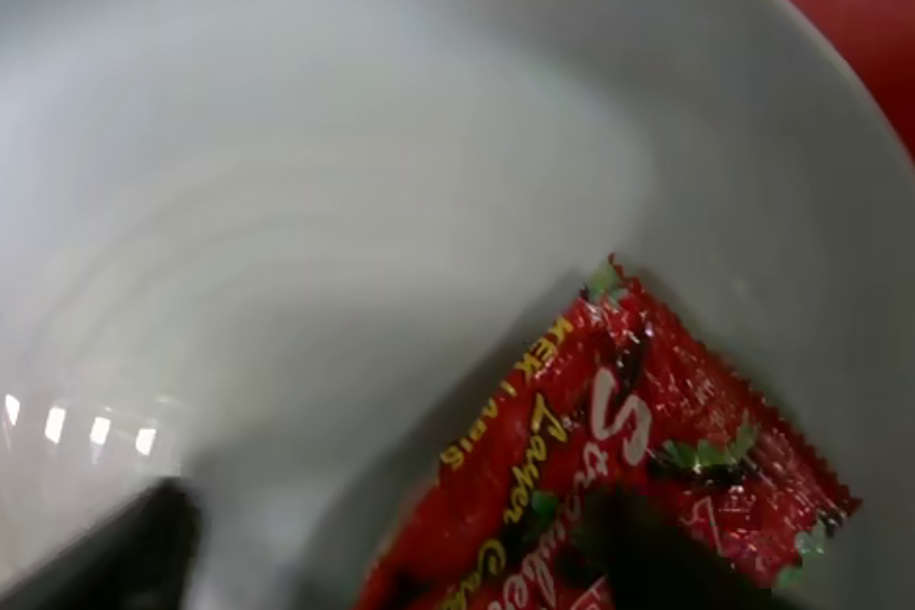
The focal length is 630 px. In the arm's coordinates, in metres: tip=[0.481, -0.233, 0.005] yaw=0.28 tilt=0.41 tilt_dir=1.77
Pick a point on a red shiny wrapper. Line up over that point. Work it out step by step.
Red shiny wrapper: pixel (624, 408)
Where the gripper would land: (392, 491)
Offset right in the image: about 0.035 m
Offset up in the image: about 0.016 m
Image right, in the arm's axes = (cos(yaw), sin(yaw)) = (cos(0.28), sin(0.28)) = (0.961, 0.276)
Image up, in the arm's axes = (-sin(yaw), cos(yaw)) = (-0.276, 0.961)
Move = offset right * image right + offset up * image up = 0.035 * (0.961, 0.276) + 0.016 * (-0.276, 0.961) = (0.029, 0.025) m
New position = tip + move = (0.481, -0.233) + (0.029, 0.025) = (0.510, -0.208) m
Length of the move = sqrt(0.029^2 + 0.025^2) = 0.038 m
Lined up already (within 0.02 m)? 0.038 >= 0.02, so no
